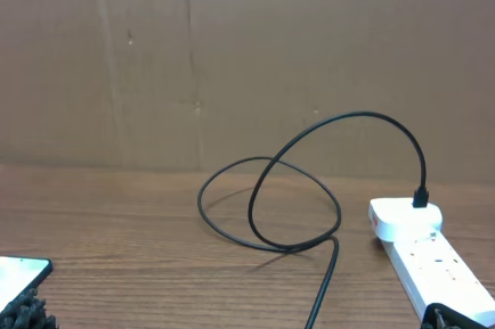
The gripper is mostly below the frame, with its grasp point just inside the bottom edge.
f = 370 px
Q1. Do I correct left or right to get aligned with the phone near <10, 273>?
A1. Left

Q2. Along the gripper's pointing direction, how far is the fingertip plane from the phone near <10, 273>?
A2. 24.5 centimetres

